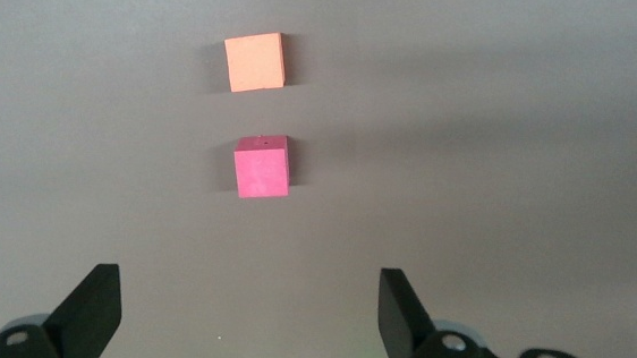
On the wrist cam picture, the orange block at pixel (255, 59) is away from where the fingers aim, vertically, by 10.8cm up.
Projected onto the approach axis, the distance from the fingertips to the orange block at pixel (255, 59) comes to 33.1cm.
